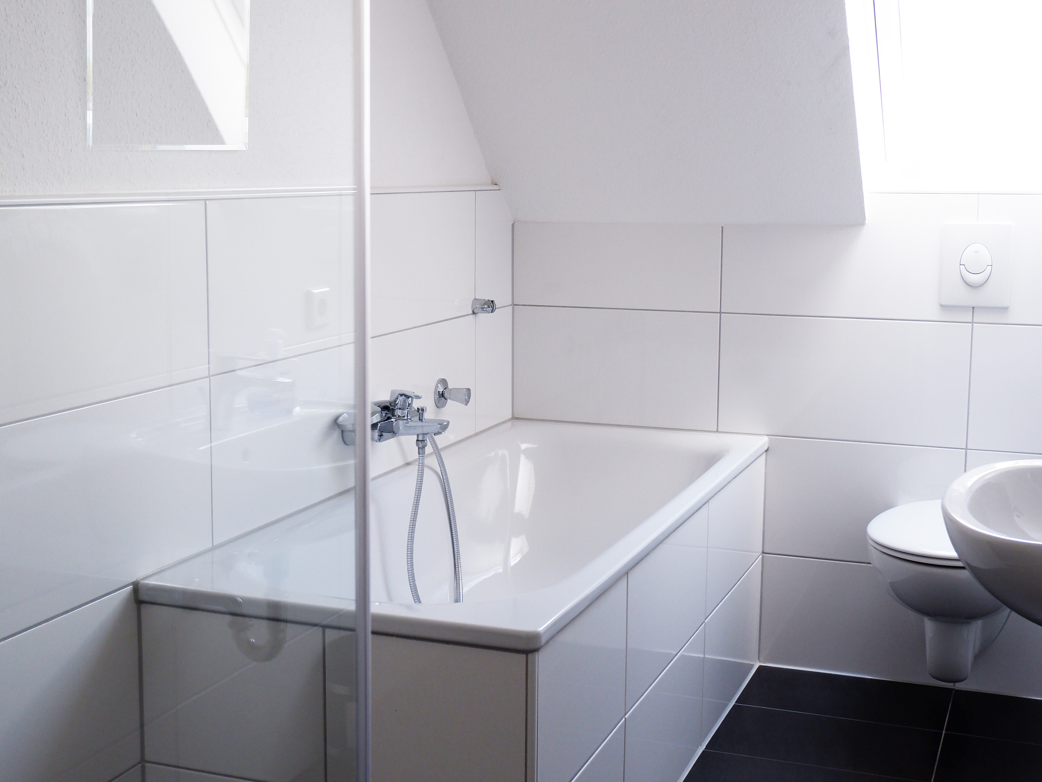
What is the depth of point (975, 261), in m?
3.24
